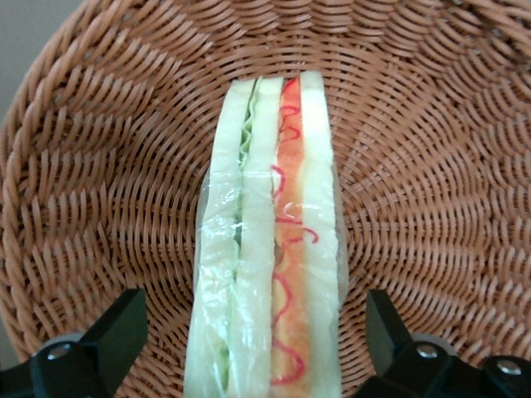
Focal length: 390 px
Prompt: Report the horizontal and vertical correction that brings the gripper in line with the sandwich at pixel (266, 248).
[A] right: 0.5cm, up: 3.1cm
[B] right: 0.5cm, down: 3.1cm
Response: A

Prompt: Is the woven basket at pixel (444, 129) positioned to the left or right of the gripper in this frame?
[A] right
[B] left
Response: A

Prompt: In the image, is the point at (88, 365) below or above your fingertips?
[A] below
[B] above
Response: A

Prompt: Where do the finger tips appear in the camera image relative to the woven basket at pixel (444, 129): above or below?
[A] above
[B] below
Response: B

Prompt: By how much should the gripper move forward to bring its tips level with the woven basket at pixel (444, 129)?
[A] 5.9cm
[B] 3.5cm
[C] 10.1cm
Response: A

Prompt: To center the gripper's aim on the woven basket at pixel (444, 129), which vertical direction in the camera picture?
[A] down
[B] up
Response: B

